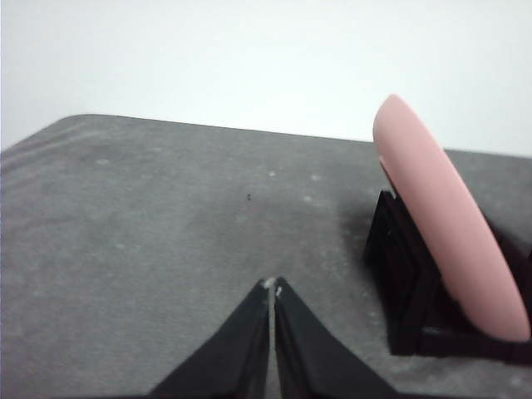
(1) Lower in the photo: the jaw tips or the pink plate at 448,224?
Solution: The jaw tips are lower in the photo.
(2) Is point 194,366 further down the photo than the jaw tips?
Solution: Yes.
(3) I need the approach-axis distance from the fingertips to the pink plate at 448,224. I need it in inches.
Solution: About 3.6 inches.
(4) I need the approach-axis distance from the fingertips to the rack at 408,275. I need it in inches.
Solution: About 5.2 inches.
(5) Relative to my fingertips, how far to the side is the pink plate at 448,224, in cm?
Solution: Estimate: 9.9 centimetres right.
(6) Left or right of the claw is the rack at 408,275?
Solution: Right, that's it.
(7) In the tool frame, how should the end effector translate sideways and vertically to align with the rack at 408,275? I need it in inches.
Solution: You'd move 3.8 inches right and 3.0 inches down.
